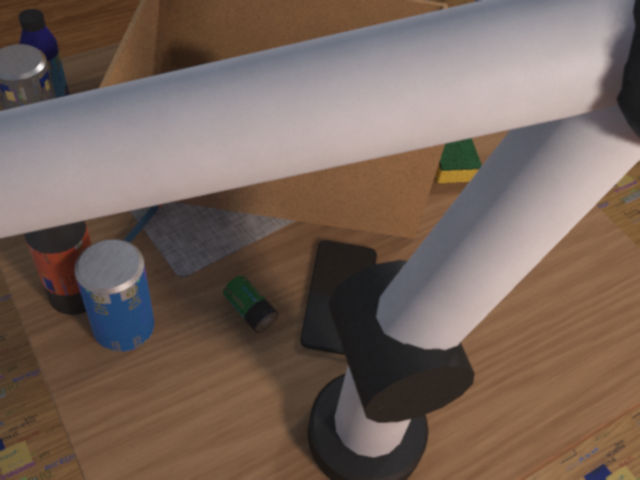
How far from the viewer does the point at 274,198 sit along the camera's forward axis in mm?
885

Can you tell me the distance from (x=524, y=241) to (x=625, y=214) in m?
1.72

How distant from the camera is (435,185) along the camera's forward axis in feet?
3.20

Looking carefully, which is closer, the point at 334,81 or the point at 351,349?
the point at 334,81

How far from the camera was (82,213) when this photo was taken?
15.78 inches

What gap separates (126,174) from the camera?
1.249 ft

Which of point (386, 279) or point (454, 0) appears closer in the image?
point (386, 279)

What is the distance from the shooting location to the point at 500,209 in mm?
449

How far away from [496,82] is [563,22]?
4.3 cm

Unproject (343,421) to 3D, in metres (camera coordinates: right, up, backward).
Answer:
(0.022, -0.172, -0.681)

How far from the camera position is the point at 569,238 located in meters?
0.94

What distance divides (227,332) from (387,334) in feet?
1.00

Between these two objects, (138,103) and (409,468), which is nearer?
(138,103)

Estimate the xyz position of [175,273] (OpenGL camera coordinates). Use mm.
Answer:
(-170, -40, -850)

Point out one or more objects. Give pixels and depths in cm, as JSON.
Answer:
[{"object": "can", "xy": [115, 294], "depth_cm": 69.1}]

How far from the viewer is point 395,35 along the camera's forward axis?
1.212ft

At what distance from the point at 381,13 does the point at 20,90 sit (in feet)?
1.53

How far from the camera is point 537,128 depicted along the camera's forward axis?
419 millimetres
